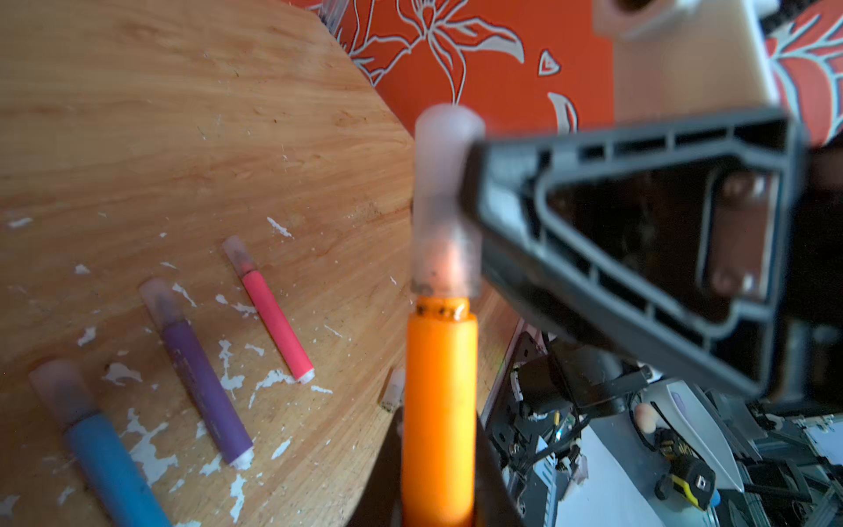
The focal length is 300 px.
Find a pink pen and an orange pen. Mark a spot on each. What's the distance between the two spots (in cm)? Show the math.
Pink pen: pixel (259, 291), depth ≈ 24.9 cm
Orange pen: pixel (440, 390), depth ≈ 5.7 cm
Difference across the image ≈ 14.5 cm
Depth difference = 24.9 - 5.7 = 19.2 cm
Distance = √(difference across the image² + depth difference²) = √(14.5² + 19.2²) = 24.1 cm
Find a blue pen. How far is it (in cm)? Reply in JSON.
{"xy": [92, 440], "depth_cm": 15.7}
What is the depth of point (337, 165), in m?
0.415
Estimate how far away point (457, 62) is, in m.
0.603
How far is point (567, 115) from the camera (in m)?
0.546
